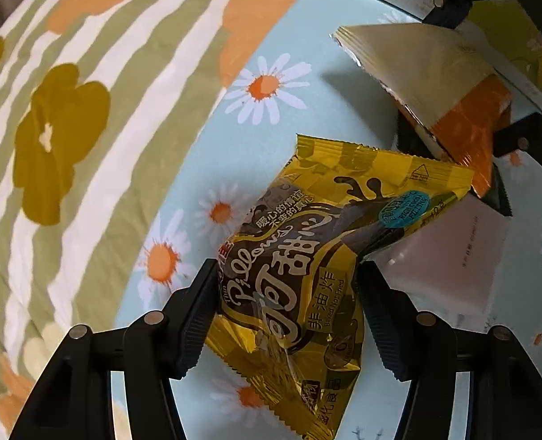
| the spot at (x=355, y=358) camera range | 9 cm |
| the spot at (x=304, y=324) to the daisy-print table at (x=327, y=100) dist | 14 cm |
| the daisy-print table at (x=327, y=100) depth (from camera) | 17 cm |
| direct distance the spot at (x=388, y=86)–the striped flower-print cloth at (x=67, y=123) | 48 cm |
| camera-to-spot at (x=288, y=297) distance | 9 cm |
